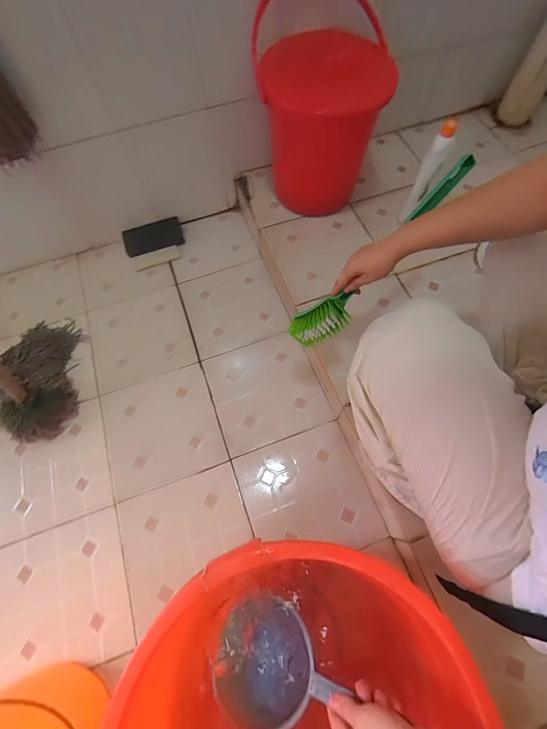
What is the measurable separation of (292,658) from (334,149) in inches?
53.56

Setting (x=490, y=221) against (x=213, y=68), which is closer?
(x=490, y=221)

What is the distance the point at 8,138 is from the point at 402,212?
3.224 feet

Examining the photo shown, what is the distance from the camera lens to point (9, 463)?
2.728ft

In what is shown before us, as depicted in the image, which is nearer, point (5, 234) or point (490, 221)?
point (490, 221)

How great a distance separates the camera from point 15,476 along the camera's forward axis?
32.26 inches

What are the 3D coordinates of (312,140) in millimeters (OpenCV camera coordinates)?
(125, -711, 1004)

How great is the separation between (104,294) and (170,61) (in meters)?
0.674

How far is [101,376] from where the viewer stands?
36.40 inches

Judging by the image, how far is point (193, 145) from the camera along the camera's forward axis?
1008 millimetres

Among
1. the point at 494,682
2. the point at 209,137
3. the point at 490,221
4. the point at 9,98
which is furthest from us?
the point at 209,137

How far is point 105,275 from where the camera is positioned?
107.4 centimetres

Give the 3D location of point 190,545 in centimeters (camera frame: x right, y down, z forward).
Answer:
(-19.7, 43.0, 75.1)

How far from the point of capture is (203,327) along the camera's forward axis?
0.984 meters

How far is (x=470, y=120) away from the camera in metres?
1.077

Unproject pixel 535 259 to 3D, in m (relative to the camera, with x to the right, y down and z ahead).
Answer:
(0.399, -0.160, 0.483)

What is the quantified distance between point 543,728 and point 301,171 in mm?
1423

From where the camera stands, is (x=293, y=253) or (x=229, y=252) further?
(x=229, y=252)

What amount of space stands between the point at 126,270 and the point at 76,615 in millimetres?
955

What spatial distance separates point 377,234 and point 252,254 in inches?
15.84

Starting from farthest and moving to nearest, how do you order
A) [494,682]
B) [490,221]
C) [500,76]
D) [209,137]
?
[500,76]
[209,137]
[494,682]
[490,221]

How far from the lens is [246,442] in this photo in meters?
0.842

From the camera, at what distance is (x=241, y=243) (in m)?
1.093
